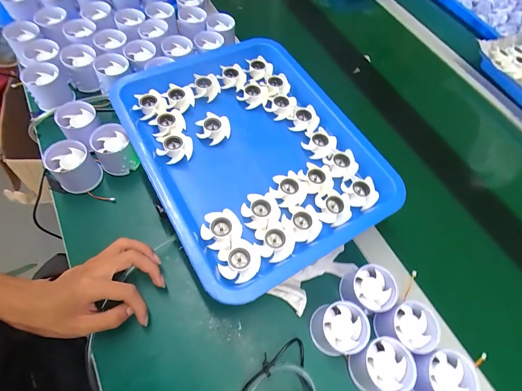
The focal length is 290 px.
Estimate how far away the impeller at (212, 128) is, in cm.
38.9
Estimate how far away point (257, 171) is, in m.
0.36
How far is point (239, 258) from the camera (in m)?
0.30
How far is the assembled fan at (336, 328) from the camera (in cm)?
33.5
